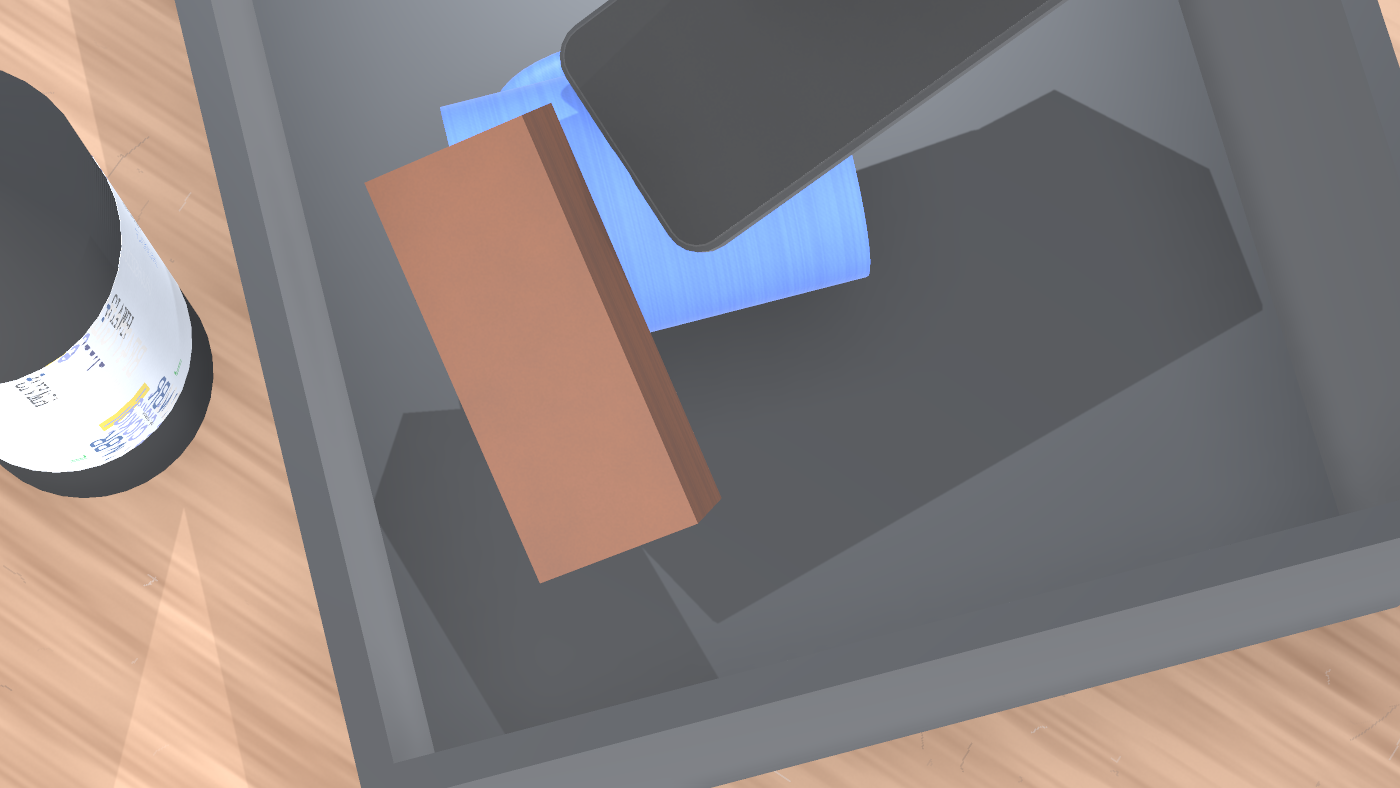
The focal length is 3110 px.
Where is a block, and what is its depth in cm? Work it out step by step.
Location: (545, 344)
Opposite edges: (458, 143), (632, 547)
Size in pixels = sqrt((632 - 458)**2 + (547 - 143)**2) = 440 px
True size ~ 12.0 cm
Depth = focal length * true size / size in pixels = 3110 * 12.0 / 440 = 84.8 cm
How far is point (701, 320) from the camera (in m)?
0.955
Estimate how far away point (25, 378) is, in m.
0.803
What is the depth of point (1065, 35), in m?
0.975
